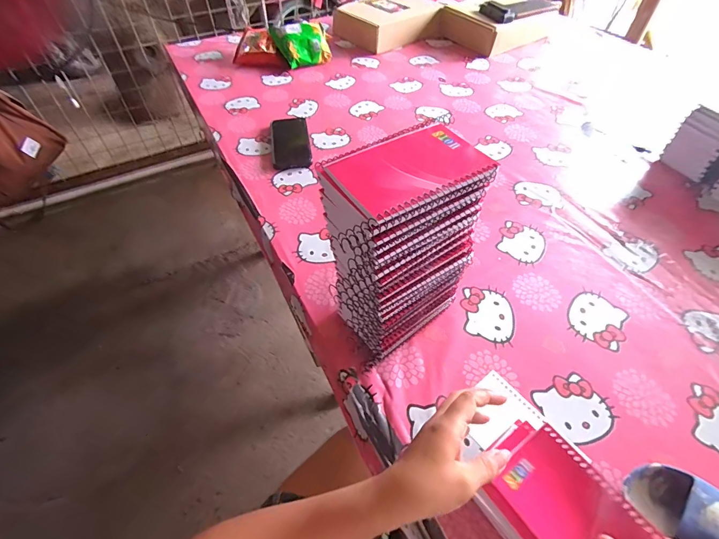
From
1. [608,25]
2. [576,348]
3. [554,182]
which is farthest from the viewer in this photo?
[608,25]

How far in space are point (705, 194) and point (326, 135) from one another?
71.2cm

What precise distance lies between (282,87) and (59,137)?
2.247 feet

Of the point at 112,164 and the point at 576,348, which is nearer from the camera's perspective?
the point at 576,348

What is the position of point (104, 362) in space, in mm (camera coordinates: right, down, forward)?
(-965, 353, 1392)

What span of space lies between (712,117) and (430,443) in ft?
2.51

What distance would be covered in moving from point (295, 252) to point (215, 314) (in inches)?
41.93

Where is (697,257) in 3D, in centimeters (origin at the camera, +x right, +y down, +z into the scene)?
(52.5, -1.9, 57.2)

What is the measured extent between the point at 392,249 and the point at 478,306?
9.86 inches

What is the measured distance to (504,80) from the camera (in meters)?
0.95

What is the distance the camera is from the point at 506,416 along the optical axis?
1.345ft

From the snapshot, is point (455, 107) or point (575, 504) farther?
point (455, 107)

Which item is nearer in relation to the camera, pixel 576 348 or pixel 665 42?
pixel 576 348

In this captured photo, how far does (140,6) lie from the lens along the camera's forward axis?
103.5cm

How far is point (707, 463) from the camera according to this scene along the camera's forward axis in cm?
39.1

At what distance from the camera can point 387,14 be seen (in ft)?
3.44

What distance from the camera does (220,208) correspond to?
1546 millimetres

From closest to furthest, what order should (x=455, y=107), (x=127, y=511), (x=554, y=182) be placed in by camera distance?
(x=554, y=182) → (x=455, y=107) → (x=127, y=511)

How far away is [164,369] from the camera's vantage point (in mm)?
1389

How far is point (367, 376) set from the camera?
0.44 metres

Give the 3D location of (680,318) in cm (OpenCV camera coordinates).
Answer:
(43.8, 6.7, 50.2)

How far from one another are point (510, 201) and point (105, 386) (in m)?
1.51

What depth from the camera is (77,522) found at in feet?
3.66
